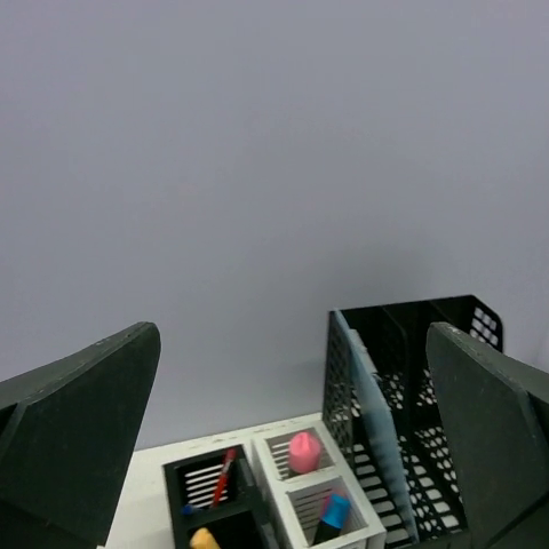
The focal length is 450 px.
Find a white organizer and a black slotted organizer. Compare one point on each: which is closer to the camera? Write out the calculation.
White organizer: pixel (295, 498), depth ≈ 55.3 cm
Black slotted organizer: pixel (391, 331), depth ≈ 65.6 cm
Depths: 55.3 < 65.6
Closer to the camera: white organizer
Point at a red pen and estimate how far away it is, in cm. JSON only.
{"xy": [231, 451], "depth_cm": 59.3}
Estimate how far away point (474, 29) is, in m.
0.641
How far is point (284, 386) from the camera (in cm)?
79.9
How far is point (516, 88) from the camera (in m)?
0.706
